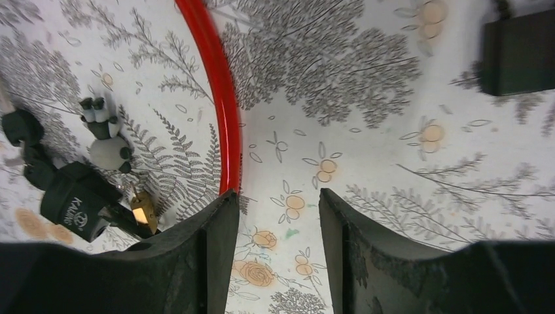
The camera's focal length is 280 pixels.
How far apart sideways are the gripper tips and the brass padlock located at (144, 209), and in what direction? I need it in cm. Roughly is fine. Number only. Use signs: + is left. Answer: 11
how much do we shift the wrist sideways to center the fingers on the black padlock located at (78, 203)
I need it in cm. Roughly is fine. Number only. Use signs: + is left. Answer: 16
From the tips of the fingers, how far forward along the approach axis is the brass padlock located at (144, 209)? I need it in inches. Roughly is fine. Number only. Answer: 1
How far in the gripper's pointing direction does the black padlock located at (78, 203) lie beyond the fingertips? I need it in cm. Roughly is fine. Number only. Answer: 3
